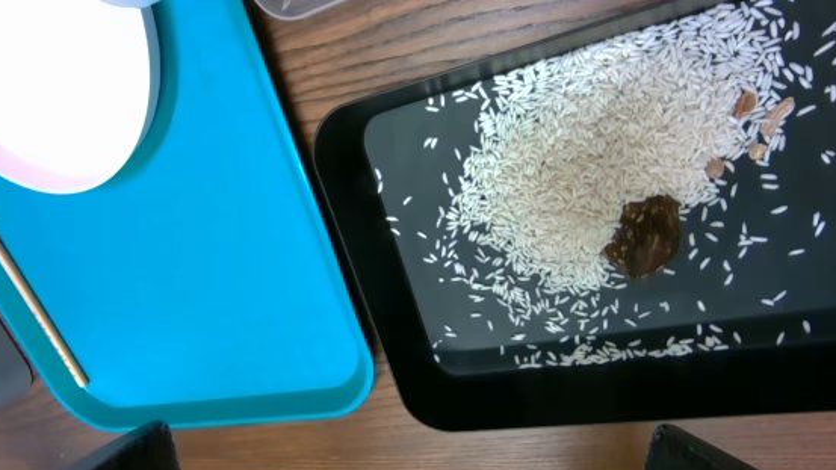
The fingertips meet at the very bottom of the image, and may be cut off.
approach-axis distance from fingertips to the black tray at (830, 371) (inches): 5
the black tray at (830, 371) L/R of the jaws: right
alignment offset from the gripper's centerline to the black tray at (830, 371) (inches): right 8; down 3
